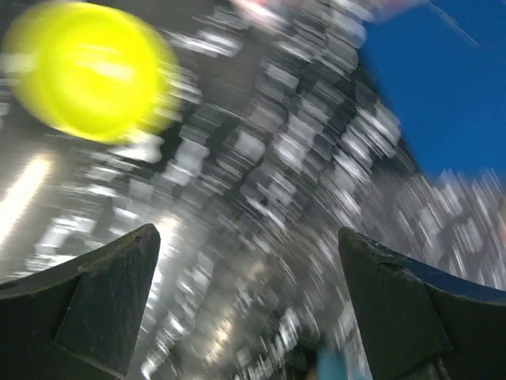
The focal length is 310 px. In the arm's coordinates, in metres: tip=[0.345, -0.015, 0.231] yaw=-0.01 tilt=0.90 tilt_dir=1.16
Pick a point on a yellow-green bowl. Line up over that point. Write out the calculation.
Yellow-green bowl: pixel (92, 70)
Going straight down, the gripper lands at: (165, 197)
Offset right in the picture: about -0.071 m
Offset up in the picture: about 0.121 m
Picture right, in the arm's axes = (cos(yaw), sin(yaw)) = (cos(-0.01), sin(-0.01)) = (1.000, -0.010)
Picture up, in the arm's axes = (-sin(yaw), cos(yaw)) = (0.010, 1.000)
Move = offset right * picture right + offset up * picture up = -0.071 * (1.000, -0.010) + 0.121 * (0.010, 1.000) = (-0.070, 0.122) m
New position = tip + move = (0.345, -0.015) + (-0.070, 0.122) = (0.275, 0.107) m
Distance to move = sqrt((-0.070)^2 + 0.122^2) = 0.141 m
Lined up before moving (within 0.02 m)? 0.141 >= 0.02, so no
